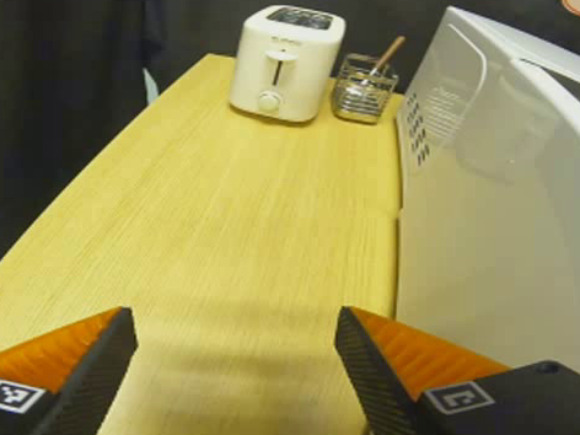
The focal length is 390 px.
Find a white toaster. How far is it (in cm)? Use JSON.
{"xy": [291, 37], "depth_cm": 43.6}
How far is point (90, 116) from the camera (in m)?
0.670
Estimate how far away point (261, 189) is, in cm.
41.6
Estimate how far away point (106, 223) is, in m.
0.344
